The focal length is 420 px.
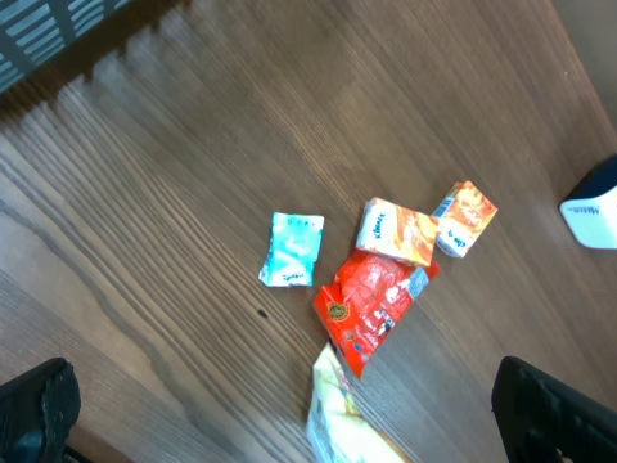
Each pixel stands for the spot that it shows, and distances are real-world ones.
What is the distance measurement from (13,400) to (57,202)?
1.071 ft

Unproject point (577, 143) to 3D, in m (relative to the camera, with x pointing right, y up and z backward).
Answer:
(0.359, 0.117, -0.573)

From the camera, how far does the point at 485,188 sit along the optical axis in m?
0.52

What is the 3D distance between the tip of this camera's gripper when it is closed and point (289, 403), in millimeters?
392

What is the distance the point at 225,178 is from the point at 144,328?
16.3 centimetres

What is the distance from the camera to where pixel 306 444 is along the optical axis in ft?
1.54

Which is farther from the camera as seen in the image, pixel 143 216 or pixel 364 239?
pixel 364 239

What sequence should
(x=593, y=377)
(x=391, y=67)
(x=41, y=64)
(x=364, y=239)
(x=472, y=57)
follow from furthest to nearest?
(x=593, y=377)
(x=472, y=57)
(x=391, y=67)
(x=364, y=239)
(x=41, y=64)

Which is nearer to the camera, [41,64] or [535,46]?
[41,64]

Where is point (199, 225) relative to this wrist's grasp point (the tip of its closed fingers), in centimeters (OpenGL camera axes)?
(-9.8, 3.9, -30.1)

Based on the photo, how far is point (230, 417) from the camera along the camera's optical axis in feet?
1.41

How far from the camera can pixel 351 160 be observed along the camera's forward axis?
449 millimetres

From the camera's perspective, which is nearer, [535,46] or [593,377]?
[535,46]

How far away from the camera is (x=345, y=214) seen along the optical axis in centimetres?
45.4

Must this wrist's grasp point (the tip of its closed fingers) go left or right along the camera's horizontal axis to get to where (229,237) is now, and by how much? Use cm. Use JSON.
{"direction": "left", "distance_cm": 7.2}

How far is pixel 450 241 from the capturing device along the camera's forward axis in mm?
478

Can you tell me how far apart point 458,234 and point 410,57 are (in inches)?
8.00

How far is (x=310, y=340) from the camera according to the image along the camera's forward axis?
0.46 meters

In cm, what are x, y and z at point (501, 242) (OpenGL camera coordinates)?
(24.5, -1.4, -54.3)

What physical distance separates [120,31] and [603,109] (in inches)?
23.96

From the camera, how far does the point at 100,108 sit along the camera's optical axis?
0.35 metres

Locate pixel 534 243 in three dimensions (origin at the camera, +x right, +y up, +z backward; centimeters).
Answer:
(29.7, -1.6, -56.4)

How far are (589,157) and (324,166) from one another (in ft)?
1.29

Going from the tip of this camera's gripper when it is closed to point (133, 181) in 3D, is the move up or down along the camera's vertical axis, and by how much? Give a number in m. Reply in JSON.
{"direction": "up", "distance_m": 0.079}

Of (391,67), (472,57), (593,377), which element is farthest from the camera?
(593,377)

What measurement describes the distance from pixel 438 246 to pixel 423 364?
0.15 m

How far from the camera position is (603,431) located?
0.07 metres
